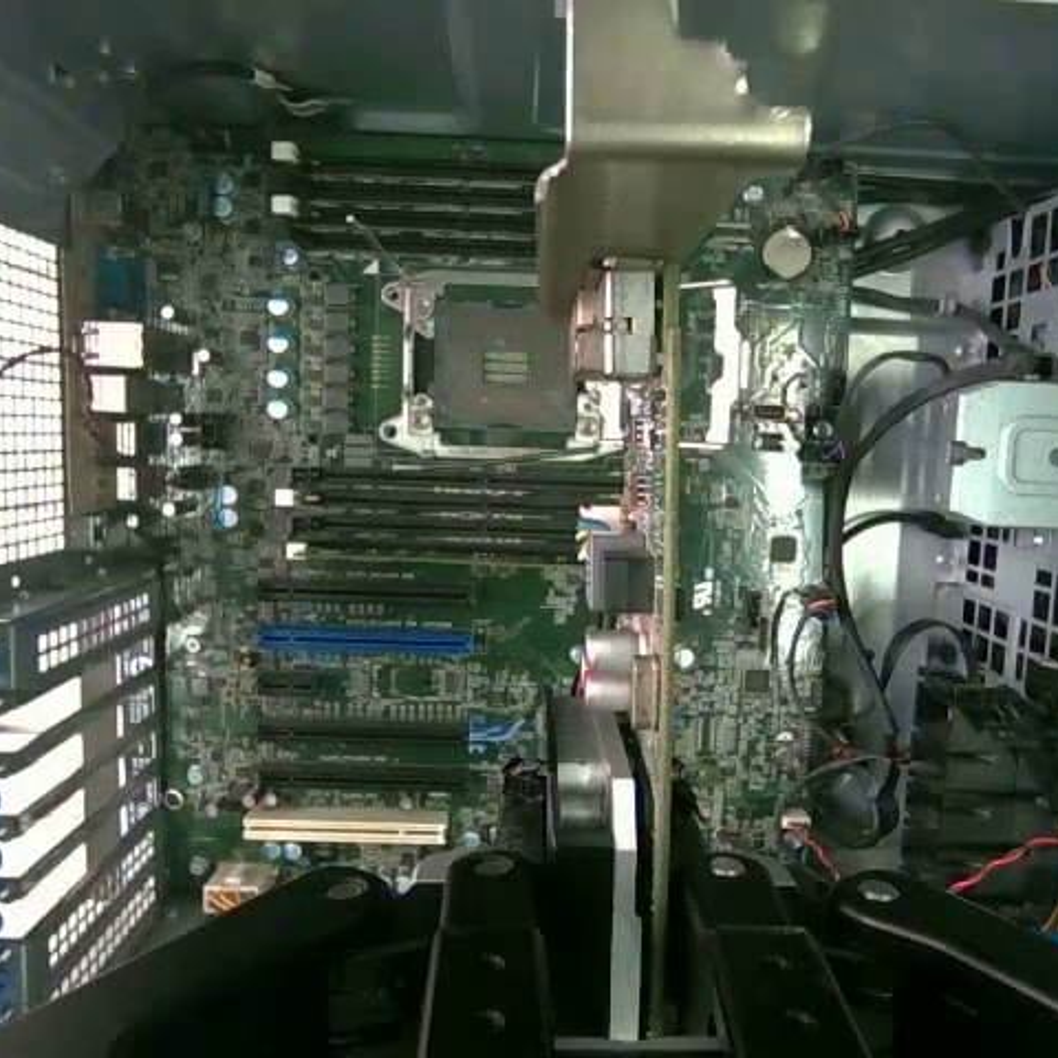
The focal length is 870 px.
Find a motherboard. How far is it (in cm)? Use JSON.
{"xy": [378, 479], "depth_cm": 35.9}
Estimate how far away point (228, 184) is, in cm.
34.2
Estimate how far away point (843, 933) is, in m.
0.099
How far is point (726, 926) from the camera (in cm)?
9.3
